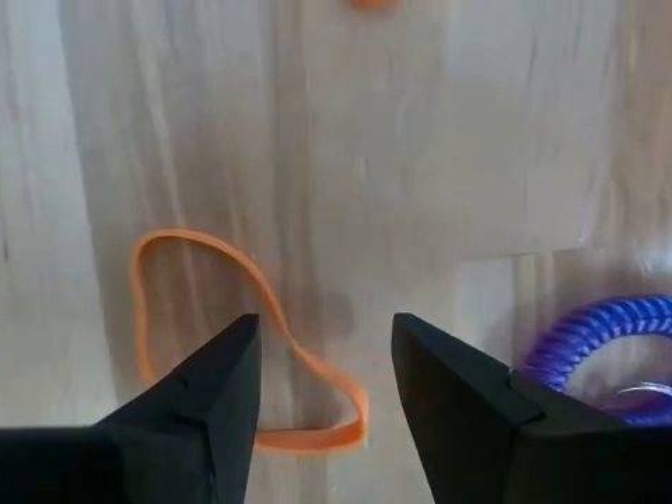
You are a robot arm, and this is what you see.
1. If the hand keeps moving straight where it points, how far until the fingertips are level with the purple coil at x=664, y=315?
~0.013 m
2. How far do the fingertips need to slide left or right to match up with the purple coil at x=664, y=315?
0.090 m to the right
